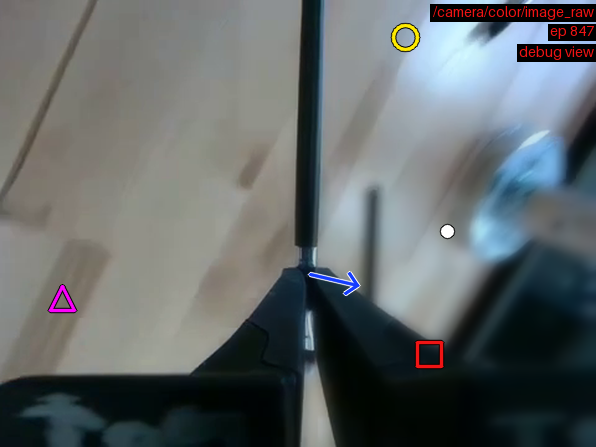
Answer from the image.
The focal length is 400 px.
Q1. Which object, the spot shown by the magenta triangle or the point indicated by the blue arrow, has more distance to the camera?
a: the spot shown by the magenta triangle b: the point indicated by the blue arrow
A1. b

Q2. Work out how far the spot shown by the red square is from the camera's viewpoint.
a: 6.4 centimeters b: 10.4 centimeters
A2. a

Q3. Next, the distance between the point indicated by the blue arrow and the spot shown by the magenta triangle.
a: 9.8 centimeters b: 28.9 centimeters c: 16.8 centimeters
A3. c

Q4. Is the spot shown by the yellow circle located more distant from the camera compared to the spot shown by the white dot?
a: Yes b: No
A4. b

